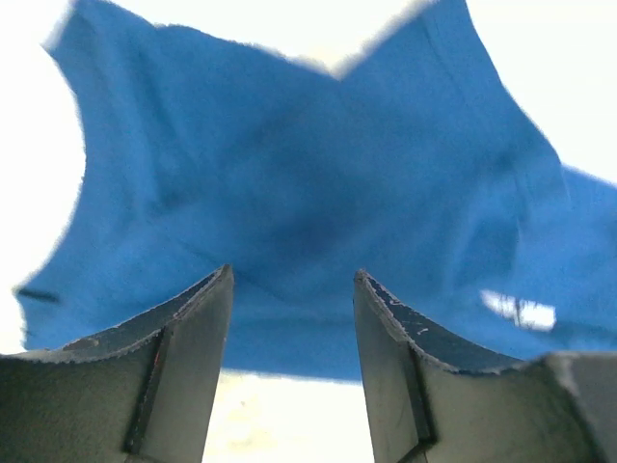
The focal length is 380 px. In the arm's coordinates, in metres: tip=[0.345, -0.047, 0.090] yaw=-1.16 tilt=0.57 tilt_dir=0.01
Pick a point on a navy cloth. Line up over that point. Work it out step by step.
Navy cloth: at (406, 171)
Where the gripper would land: (268, 223)
Offset right in the picture ≈ 0.080 m
Offset up in the picture ≈ 0.026 m
Picture right, in the arm's axes = (cos(yaw), sin(yaw)) = (cos(-1.16), sin(-1.16)) = (0.399, -0.917)
Picture up, in the arm's axes = (-sin(yaw), cos(yaw)) = (0.917, 0.399)
Move = offset right × picture right + offset up × picture up = 0.080 × (0.399, -0.917) + 0.026 × (0.917, 0.399) = (0.056, -0.063) m
Goal = tip + move = (0.345, -0.047) + (0.056, -0.063) = (0.401, -0.110) m
Length of the move = √(0.056² + (-0.063)²) = 0.084 m
Lined up to begin with (within 0.02 m)? 0.084 ≥ 0.02, so no
